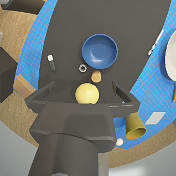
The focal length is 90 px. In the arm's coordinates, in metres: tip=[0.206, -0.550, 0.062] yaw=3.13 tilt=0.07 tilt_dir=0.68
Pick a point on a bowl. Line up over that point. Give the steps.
Bowl: pixel (99, 51)
Spot straight below the gripper: (88, 67)
Error right in the picture ≈ 0.031 m
Error up in the picture ≈ 0.046 m
Picture right, in the arm's axes = (cos(yaw), sin(yaw)) = (cos(3.13), sin(3.13)) = (-1.000, 0.012)
Picture up, in the arm's axes = (-sin(yaw), cos(yaw)) = (-0.012, -1.000)
Move = error right · picture right + error up · picture up = 0.031 · (-1.000, 0.012) + 0.046 · (-0.012, -1.000) = (-0.032, -0.046) m
Target = tip + move = (0.206, -0.550) + (-0.032, -0.046) = (0.174, -0.596) m
Distance to move = √((-0.032)² + (-0.046)²) = 0.056 m
Lined up before the move (within 0.02 m)? 0.056 ≥ 0.02, so no
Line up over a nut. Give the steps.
Nut: pixel (81, 69)
Spot straight below the gripper: (88, 67)
Error right in the picture ≈ -0.020 m
Error up in the picture ≈ -0.004 m
Picture right, in the arm's axes = (cos(yaw), sin(yaw)) = (cos(3.13), sin(3.13)) = (-1.000, 0.012)
Picture up, in the arm's axes = (-sin(yaw), cos(yaw)) = (-0.012, -1.000)
Move = error right · picture right + error up · picture up = -0.020 · (-1.000, 0.012) + (-0.004) · (-0.012, -1.000) = (0.020, 0.004) m
Target = tip + move = (0.206, -0.550) + (0.020, 0.004) = (0.226, -0.546) m
Distance to move = √(0.020² + 0.004²) = 0.02040 m
Lined up before the move (within 0.02 m)? 0.02040 ≥ 0.02, so no
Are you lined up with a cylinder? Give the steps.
Cylinder: pixel (96, 76)
Spot straight below the gripper: (88, 67)
Error right in the picture ≈ 0.024 m
Error up in the picture ≈ -0.018 m
Picture right, in the arm's axes = (cos(yaw), sin(yaw)) = (cos(3.13), sin(3.13)) = (-1.000, 0.012)
Picture up, in the arm's axes = (-sin(yaw), cos(yaw)) = (-0.012, -1.000)
Move = error right · picture right + error up · picture up = 0.024 · (-1.000, 0.012) + (-0.018) · (-0.012, -1.000) = (-0.024, 0.018) m
Target = tip + move = (0.206, -0.550) + (-0.024, 0.018) = (0.182, -0.532) m
Distance to move = √((-0.024)² + 0.018²) = 0.030 m
Lined up (within 0.02 m)? 0.030 ≥ 0.02, so no
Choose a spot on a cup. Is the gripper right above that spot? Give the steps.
Cup: pixel (134, 124)
Spot straight below the gripper: (88, 67)
Error right in the picture ≈ 0.147 m
Error up in the picture ≈ -0.155 m
Picture right, in the arm's axes = (cos(yaw), sin(yaw)) = (cos(3.13), sin(3.13)) = (-1.000, 0.012)
Picture up, in the arm's axes = (-sin(yaw), cos(yaw)) = (-0.012, -1.000)
Move = error right · picture right + error up · picture up = 0.147 · (-1.000, 0.012) + (-0.155) · (-0.012, -1.000) = (-0.145, 0.157) m
Target = tip + move = (0.206, -0.550) + (-0.145, 0.157) = (0.061, -0.393) m
Distance to move = √((-0.145)² + 0.157²) = 0.214 m
Lined up (within 0.02 m)? 0.214 ≥ 0.02, so no
